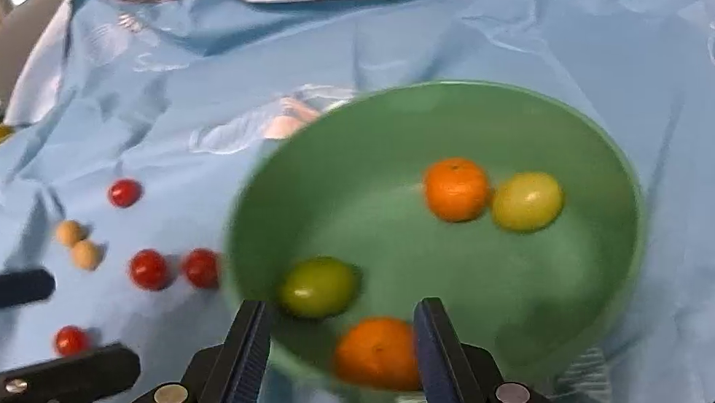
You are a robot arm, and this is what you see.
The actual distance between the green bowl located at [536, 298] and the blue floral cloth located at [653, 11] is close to 18.3 in.
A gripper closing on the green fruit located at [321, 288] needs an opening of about 1.5 in.
